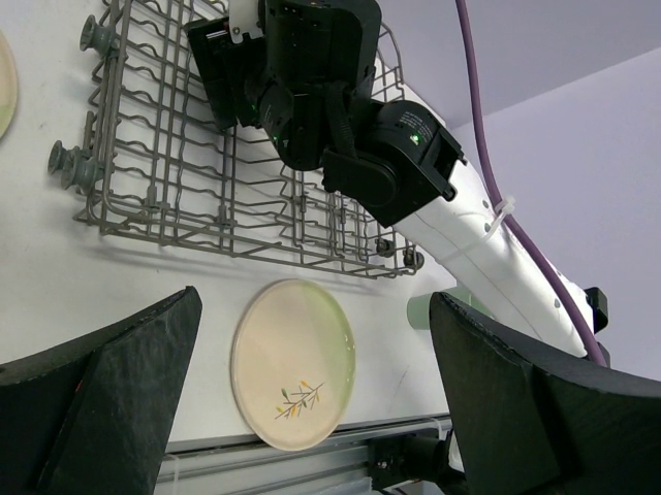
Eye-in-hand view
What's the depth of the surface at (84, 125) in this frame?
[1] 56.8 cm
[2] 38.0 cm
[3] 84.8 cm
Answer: [2]
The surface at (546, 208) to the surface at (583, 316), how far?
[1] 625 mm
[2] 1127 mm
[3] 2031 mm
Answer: [1]
